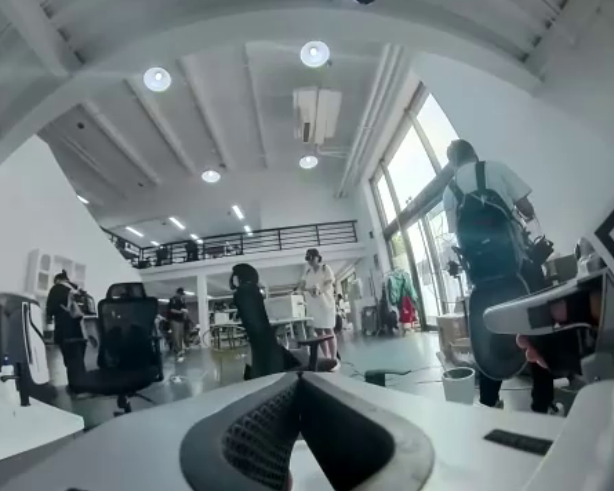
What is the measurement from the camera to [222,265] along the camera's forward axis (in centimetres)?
639.5

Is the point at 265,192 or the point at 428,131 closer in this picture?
the point at 428,131

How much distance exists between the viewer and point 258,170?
7.443 m

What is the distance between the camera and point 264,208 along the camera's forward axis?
7240mm

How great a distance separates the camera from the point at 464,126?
2460 millimetres

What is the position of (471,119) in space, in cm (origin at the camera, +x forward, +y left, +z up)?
(231.7, -225.6, 180.6)

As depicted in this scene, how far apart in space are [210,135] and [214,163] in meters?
1.195

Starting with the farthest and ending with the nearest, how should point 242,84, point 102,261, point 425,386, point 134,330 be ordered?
point 242,84, point 102,261, point 425,386, point 134,330

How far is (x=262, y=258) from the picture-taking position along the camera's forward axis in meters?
6.662

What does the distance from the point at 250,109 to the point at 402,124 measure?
397.4 centimetres

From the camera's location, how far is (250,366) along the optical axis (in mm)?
1258

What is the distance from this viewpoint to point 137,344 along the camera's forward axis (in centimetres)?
128.4

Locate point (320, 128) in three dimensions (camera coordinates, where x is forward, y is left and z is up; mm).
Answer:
(5354, -382, 3134)

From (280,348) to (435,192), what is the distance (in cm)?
405.4

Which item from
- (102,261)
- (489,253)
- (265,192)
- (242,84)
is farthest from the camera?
(265,192)

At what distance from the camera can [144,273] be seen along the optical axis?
594.4 centimetres

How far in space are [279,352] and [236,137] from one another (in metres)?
6.681

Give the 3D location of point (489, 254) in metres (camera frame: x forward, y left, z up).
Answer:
(0.893, -0.934, -0.021)

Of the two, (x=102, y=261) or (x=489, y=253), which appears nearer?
(x=489, y=253)

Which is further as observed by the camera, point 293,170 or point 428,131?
point 293,170

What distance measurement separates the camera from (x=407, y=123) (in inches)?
171.68

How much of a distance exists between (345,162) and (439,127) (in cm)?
388.7

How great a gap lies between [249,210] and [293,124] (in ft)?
10.326
